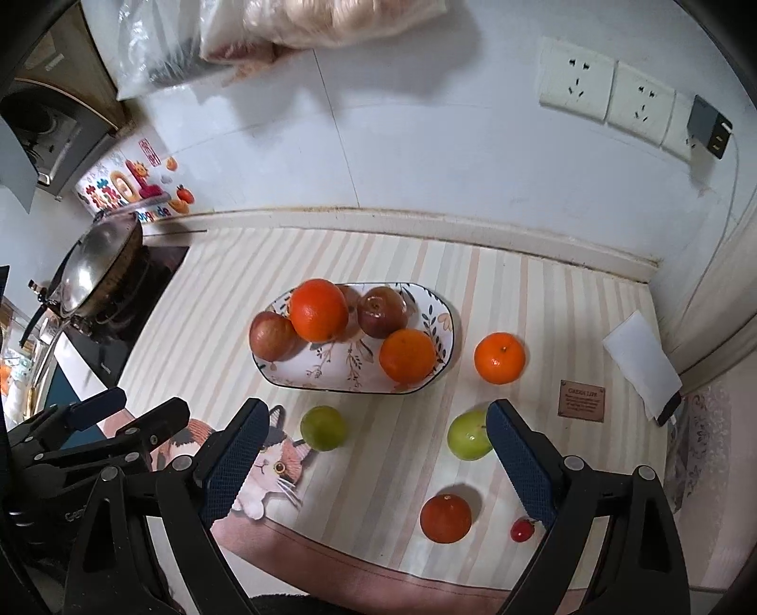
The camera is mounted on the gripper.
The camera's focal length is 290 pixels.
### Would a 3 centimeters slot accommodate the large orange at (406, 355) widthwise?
Nope

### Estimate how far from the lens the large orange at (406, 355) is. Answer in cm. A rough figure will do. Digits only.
32

